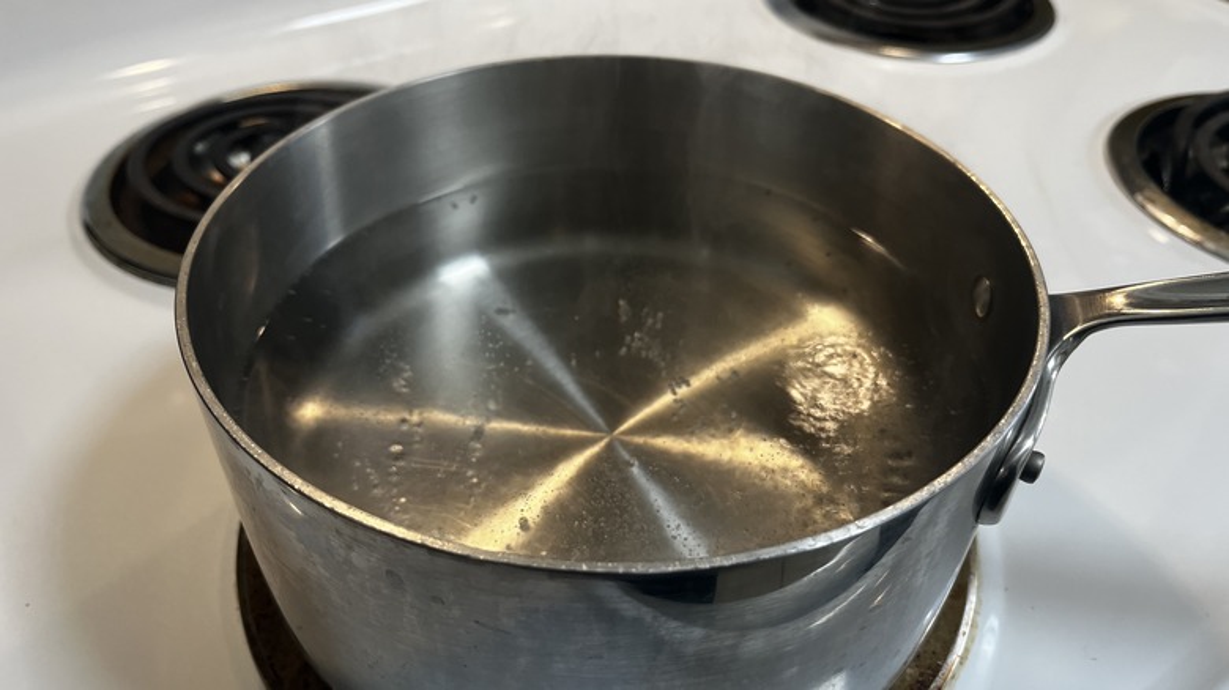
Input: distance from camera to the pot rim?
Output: It's about 0.264 metres away.
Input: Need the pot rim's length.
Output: close to 0.169 metres
